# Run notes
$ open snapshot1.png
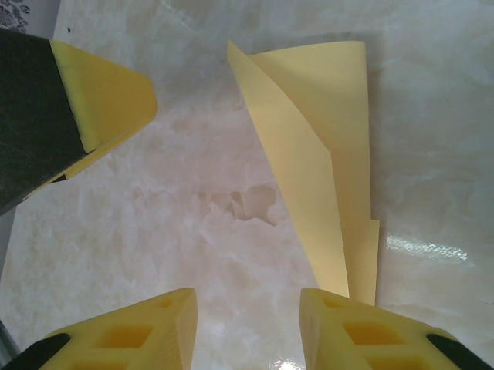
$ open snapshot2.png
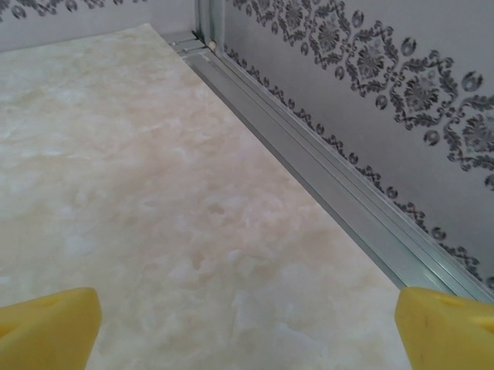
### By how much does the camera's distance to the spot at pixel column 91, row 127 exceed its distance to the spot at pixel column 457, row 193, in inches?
1.9

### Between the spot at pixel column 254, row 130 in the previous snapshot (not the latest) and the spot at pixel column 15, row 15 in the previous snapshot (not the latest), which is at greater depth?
spot at pixel column 15, row 15 in the previous snapshot (not the latest)

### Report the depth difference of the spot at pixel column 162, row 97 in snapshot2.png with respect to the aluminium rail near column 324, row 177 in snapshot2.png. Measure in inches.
1.8

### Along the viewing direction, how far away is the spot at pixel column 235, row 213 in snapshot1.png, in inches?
8.7

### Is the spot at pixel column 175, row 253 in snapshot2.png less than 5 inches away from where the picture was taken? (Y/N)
N

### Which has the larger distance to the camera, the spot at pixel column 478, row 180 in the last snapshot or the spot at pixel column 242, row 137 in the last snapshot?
spot at pixel column 242, row 137 in the last snapshot

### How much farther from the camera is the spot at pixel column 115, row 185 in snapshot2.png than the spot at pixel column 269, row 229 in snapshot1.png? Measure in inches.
2.2

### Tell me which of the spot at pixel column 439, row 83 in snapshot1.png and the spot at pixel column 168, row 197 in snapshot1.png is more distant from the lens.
spot at pixel column 168, row 197 in snapshot1.png

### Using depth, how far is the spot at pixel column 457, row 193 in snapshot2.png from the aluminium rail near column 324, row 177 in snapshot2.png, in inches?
4.3

